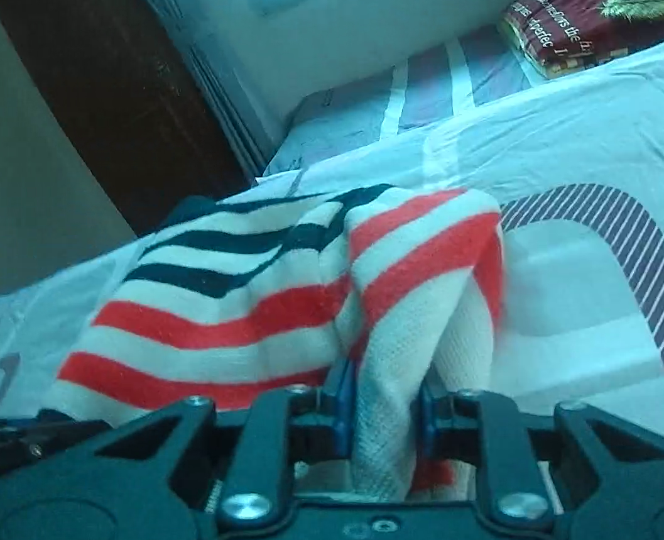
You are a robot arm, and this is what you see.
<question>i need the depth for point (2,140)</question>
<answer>About 1.83 metres.</answer>
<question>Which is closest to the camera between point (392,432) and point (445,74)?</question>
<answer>Point (392,432).</answer>
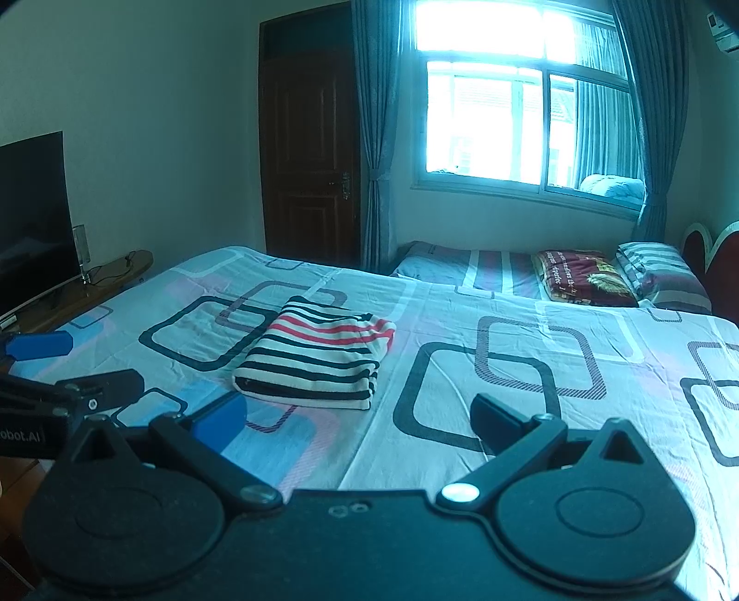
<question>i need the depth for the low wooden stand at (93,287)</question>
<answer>About 1.31 metres.</answer>
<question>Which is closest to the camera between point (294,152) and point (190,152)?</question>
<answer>Point (190,152).</answer>
